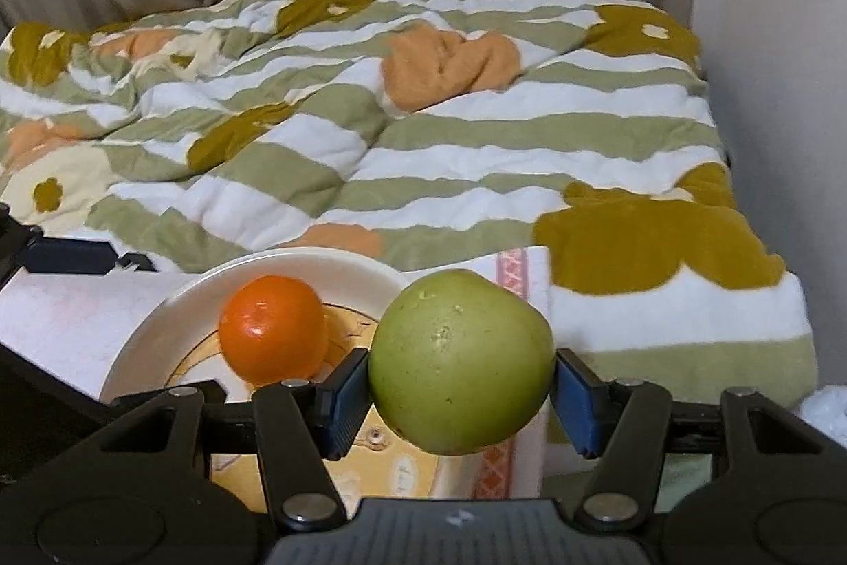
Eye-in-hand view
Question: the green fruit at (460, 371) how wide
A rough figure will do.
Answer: 0.05 m

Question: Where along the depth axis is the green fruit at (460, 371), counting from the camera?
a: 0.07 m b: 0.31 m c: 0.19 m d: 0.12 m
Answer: d

